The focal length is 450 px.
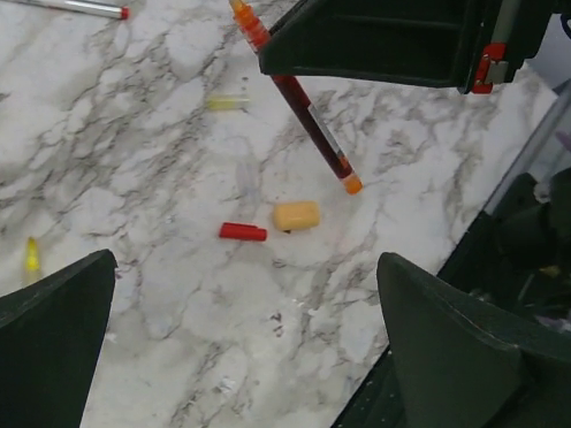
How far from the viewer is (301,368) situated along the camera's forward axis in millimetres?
376

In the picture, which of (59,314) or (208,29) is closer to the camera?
(59,314)

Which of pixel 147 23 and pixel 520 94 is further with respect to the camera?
pixel 520 94

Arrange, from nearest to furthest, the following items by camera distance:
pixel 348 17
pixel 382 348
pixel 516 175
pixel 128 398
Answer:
pixel 348 17
pixel 128 398
pixel 382 348
pixel 516 175

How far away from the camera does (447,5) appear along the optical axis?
0.570ft

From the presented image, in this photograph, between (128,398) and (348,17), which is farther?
(128,398)

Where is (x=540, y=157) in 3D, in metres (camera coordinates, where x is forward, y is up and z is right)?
(0.580, 0.072, 0.323)

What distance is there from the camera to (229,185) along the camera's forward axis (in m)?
0.40

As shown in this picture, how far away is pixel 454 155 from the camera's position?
1.712 feet

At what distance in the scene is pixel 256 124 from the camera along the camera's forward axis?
0.43m

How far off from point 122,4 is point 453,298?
42.5 cm

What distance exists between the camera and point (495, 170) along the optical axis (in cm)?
54.1

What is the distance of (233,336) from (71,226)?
15.3 centimetres

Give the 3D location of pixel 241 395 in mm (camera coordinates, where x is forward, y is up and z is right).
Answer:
(352, -141, -35)

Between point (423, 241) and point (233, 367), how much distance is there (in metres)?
0.23

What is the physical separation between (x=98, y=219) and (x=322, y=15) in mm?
247

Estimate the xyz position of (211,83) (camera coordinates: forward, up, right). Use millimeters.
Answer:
(425, 125, -71)

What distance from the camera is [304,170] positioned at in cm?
43.6

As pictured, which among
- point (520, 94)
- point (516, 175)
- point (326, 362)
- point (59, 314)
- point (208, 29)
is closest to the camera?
point (59, 314)

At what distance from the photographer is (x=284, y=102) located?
0.45 meters

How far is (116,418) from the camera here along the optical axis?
1.027ft

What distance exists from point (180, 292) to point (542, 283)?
39.9 cm

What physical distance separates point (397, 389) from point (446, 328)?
1.129ft
